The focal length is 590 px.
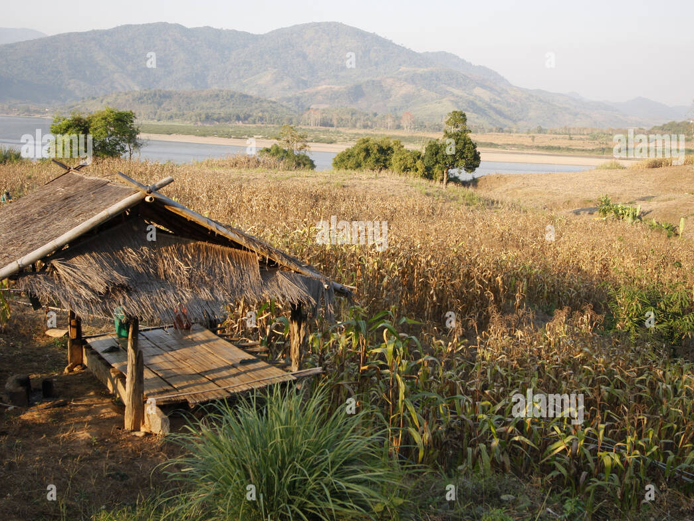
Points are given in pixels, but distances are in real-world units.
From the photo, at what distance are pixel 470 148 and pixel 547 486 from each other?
2687cm

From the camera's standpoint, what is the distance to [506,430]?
18.7 feet

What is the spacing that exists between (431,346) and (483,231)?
7061 millimetres

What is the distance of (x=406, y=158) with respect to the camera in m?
31.7

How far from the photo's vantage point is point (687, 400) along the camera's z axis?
664 centimetres

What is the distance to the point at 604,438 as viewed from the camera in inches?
227

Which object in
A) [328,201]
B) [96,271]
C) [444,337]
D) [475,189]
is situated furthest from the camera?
[475,189]

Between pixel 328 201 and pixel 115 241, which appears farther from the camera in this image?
pixel 328 201

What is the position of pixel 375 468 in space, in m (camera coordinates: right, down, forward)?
(0.19, 1.39, 3.94)

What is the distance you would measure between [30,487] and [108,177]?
3.26m

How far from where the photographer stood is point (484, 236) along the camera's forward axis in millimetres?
13690

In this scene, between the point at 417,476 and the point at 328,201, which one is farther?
the point at 328,201

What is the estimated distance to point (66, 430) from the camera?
527cm

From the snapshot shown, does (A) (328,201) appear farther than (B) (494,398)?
Yes

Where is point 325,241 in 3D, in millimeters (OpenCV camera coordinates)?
(-359, -310, 9818)

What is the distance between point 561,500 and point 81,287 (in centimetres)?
444

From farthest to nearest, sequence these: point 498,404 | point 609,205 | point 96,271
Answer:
point 609,205, point 498,404, point 96,271

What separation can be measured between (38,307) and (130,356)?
91cm

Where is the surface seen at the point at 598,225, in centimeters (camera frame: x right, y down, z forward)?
(778, -109, 1815)

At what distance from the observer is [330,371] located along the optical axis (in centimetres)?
641

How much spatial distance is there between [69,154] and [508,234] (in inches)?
715

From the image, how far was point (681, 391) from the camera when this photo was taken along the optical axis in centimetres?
688

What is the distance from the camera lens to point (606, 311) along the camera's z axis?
435 inches
